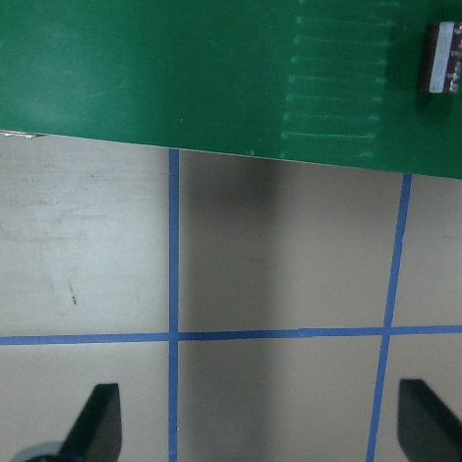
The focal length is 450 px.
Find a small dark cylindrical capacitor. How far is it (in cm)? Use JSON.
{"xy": [445, 41], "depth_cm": 36.4}
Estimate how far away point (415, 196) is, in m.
0.482
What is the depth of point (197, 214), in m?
0.464
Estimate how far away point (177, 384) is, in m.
0.510
